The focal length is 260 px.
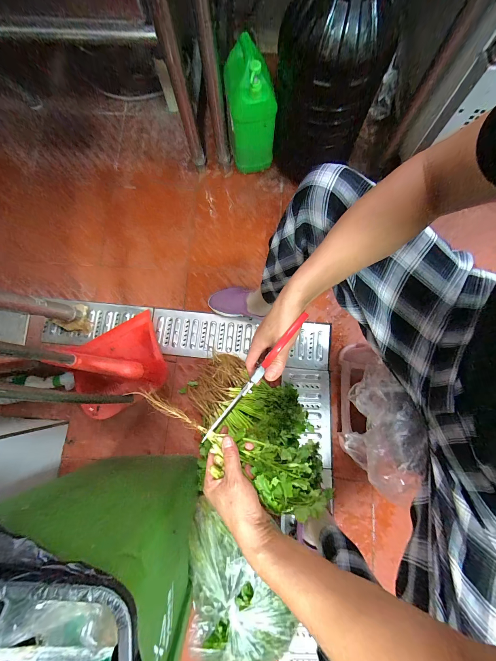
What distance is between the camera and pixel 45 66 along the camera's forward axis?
710 millimetres

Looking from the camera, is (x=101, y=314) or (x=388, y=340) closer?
(x=388, y=340)

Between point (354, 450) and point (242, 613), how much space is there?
16.32 inches

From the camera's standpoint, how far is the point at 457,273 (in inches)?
15.01

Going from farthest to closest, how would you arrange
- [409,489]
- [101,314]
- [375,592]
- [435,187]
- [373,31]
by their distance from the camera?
1. [101,314]
2. [373,31]
3. [409,489]
4. [435,187]
5. [375,592]

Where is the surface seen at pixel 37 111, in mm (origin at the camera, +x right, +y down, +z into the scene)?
(-673, -701, 824)

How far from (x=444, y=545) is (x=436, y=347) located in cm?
27.6

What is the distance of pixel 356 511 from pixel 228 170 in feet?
3.866

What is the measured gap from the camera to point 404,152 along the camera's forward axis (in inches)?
30.16

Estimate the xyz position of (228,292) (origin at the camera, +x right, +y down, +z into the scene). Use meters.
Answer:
(-0.061, -0.119, 0.813)

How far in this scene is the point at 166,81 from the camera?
80.9 centimetres

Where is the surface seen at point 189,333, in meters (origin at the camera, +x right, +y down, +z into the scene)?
(-0.189, 0.009, 0.841)

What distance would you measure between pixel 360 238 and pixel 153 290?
0.726 metres

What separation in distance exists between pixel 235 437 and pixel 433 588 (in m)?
0.433

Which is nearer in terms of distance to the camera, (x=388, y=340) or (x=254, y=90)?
(x=388, y=340)

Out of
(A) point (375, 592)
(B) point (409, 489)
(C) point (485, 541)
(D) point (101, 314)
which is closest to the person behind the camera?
(A) point (375, 592)

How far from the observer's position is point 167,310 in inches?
33.66

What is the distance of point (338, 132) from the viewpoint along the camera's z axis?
0.816 metres

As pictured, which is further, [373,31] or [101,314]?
[101,314]

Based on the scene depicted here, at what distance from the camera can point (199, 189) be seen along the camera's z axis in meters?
0.899

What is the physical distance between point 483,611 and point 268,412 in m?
0.456

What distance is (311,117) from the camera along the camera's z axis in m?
0.755

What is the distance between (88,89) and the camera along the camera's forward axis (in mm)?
796
